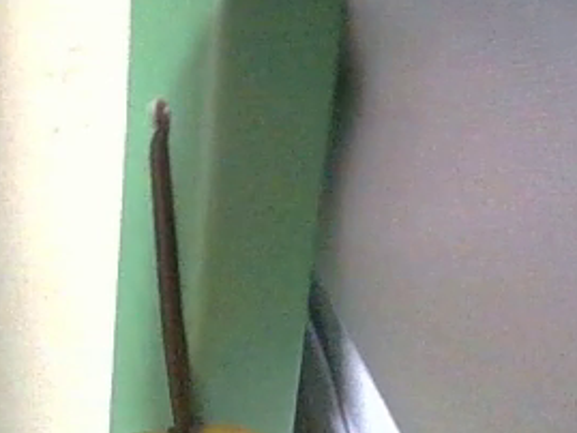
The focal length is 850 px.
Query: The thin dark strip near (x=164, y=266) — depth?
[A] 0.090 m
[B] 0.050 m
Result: A
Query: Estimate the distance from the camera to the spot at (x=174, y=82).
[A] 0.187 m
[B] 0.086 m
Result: B
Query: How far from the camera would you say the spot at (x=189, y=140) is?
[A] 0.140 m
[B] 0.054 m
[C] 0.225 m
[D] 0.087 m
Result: D
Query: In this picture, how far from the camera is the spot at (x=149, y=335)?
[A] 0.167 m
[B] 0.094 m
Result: B
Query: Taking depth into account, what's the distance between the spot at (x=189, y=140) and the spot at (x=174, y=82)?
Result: 0.006 m
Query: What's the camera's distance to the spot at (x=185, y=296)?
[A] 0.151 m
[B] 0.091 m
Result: B
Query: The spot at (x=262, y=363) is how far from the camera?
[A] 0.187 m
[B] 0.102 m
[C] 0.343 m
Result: B
